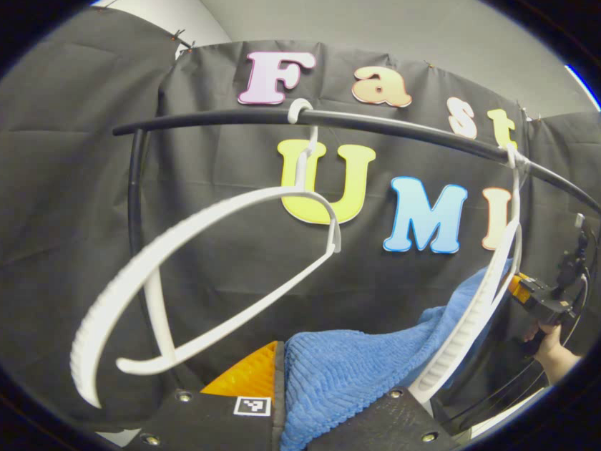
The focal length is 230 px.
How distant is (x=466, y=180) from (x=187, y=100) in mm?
1227

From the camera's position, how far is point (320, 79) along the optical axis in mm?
735

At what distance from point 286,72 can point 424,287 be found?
1155mm

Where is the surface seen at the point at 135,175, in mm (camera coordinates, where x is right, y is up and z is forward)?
(-212, 74, 232)

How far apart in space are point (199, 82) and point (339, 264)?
1009 mm

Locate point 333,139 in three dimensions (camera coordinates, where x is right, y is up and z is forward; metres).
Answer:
(0.122, 0.346, 0.758)

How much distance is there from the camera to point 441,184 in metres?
0.791

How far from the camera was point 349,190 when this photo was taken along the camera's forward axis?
0.784 meters

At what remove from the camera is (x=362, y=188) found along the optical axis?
785 millimetres

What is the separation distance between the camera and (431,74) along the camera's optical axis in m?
0.702

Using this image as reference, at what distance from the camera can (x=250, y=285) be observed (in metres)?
0.776

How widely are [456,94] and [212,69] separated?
1.123 meters

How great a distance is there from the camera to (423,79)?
0.712m

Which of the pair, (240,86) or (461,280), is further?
(461,280)

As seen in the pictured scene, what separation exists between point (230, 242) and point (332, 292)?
0.422 meters

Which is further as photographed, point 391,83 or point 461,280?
point 461,280

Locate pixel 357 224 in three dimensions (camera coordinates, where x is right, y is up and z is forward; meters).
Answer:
(0.205, 0.004, 0.803)

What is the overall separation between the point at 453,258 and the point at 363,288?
44.3 cm

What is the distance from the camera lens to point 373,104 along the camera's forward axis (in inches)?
29.34

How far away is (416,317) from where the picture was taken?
33.12 inches
